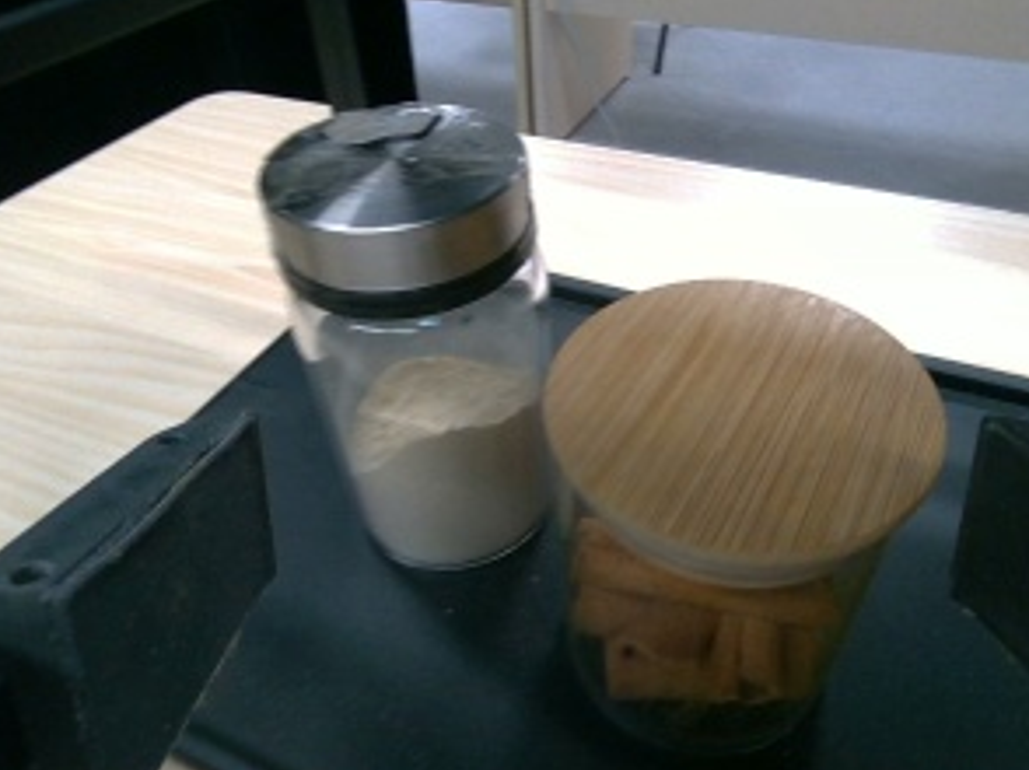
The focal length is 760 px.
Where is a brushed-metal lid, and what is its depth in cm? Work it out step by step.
Position in the image: (404, 211)
Opposite edges: (267, 210), (530, 210)
Size in the image = 530 - 267 = 263 px
Real size ≈ 5.3 cm
Depth = focal length · real size / size in the image = 760 · 5.3 / 263 = 15.3 cm
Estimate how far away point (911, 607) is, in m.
0.225
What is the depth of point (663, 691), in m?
0.169
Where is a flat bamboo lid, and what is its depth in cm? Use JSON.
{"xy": [733, 495], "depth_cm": 13.6}
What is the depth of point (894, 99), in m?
2.189
